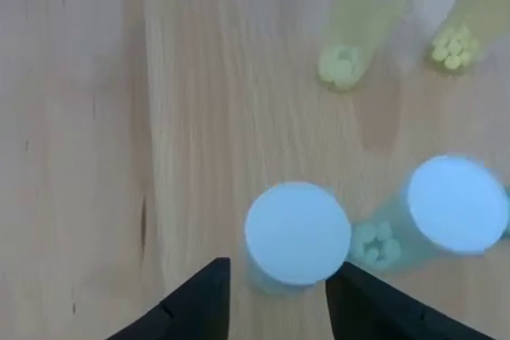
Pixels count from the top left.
Along the camera's viewing axis, the round white cap at [296, 227] is 9.4 cm out.
